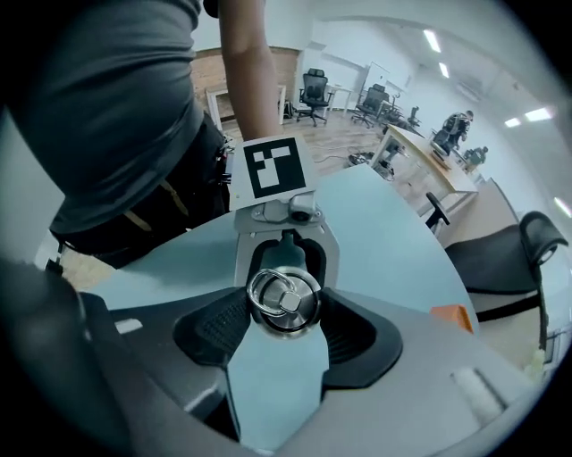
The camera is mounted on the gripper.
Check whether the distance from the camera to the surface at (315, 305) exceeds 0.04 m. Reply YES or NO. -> YES
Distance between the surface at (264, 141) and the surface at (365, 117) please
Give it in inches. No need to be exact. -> roughly 181 in
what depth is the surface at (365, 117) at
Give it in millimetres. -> About 2895 mm.
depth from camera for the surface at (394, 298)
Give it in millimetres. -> 206 mm, roughly.
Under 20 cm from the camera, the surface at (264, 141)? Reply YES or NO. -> YES
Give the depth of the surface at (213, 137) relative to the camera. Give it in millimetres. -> Somewhere near 217 mm.
